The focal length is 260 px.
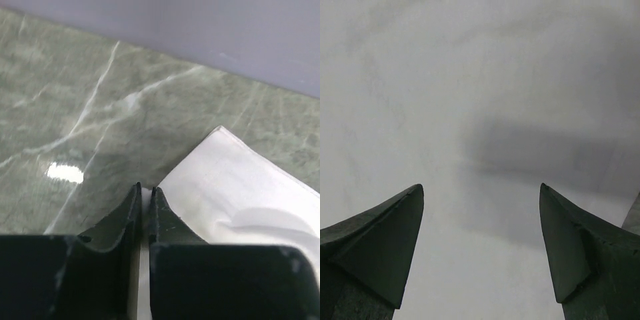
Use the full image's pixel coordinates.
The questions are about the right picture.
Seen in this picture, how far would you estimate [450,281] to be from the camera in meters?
0.234

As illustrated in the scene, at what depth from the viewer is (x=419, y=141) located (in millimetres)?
190

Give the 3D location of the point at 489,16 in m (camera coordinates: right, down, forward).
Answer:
(0.006, -0.084, 0.152)

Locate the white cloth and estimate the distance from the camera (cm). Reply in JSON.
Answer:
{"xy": [470, 99], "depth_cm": 17.1}

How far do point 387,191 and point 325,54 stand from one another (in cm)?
10.6

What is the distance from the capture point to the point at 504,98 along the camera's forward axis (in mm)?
167

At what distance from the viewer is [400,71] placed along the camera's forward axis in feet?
0.569

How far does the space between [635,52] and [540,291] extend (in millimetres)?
192

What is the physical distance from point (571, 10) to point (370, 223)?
147 mm

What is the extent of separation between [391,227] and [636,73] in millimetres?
153

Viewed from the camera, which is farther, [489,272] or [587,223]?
[489,272]

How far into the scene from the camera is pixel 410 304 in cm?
25.7

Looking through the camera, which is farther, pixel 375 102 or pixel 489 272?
pixel 489 272

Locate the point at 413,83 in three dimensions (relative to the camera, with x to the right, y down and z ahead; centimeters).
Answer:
(-4.4, -5.1, 17.5)

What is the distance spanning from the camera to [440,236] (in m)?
0.218

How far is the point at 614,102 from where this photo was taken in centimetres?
15.5

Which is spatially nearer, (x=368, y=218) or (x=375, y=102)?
(x=368, y=218)

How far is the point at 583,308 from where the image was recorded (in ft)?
0.257
